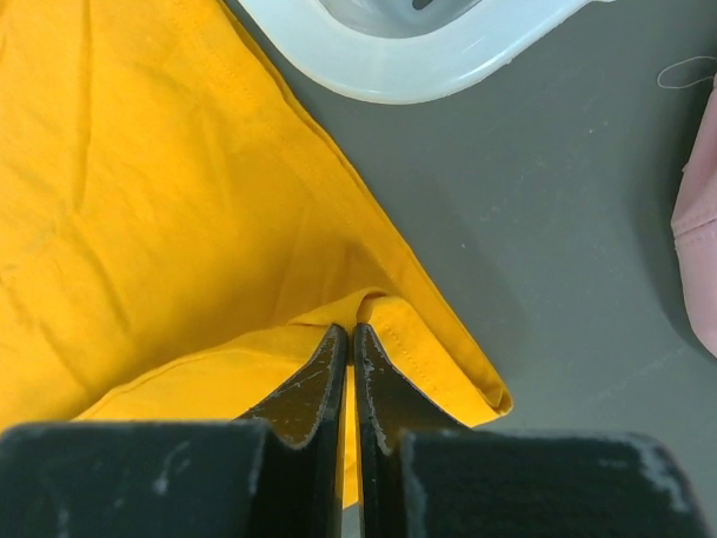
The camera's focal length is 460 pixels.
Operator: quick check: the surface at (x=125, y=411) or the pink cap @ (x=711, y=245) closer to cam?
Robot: The pink cap @ (x=711, y=245)
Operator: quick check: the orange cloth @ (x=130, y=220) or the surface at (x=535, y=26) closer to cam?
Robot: The surface at (x=535, y=26)
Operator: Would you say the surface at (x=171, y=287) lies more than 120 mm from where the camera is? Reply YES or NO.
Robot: YES
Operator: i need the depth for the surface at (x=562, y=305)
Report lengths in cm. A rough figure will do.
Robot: Around 21 cm
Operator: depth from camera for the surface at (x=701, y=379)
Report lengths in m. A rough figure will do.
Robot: Around 0.21 m
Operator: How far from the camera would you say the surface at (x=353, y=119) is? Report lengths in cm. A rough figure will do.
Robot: Around 21 cm
